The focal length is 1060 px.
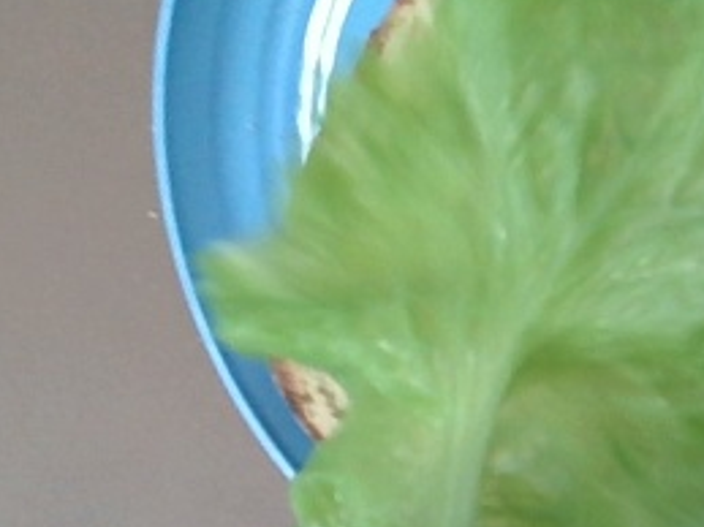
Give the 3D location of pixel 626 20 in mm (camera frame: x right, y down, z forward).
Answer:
(43, -38, 162)

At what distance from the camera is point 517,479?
0.511 ft

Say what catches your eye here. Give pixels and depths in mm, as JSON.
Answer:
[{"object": "lettuce", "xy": [675, 243], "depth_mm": 155}]

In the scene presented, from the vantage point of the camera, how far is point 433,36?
172 mm

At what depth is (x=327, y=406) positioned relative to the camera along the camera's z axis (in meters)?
0.241

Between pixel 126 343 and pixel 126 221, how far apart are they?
3.7 cm

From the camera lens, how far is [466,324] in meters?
0.155

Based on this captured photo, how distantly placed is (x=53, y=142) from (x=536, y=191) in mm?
192

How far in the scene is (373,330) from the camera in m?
0.159

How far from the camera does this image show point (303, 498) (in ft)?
0.507

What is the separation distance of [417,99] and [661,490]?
72mm

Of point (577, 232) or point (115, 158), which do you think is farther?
point (115, 158)

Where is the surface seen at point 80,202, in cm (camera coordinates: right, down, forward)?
(-7.7, -1.7, 31.1)

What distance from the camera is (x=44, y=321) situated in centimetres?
33.4

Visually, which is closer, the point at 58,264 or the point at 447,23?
the point at 447,23

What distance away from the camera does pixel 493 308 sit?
154mm

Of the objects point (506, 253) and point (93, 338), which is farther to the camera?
point (93, 338)
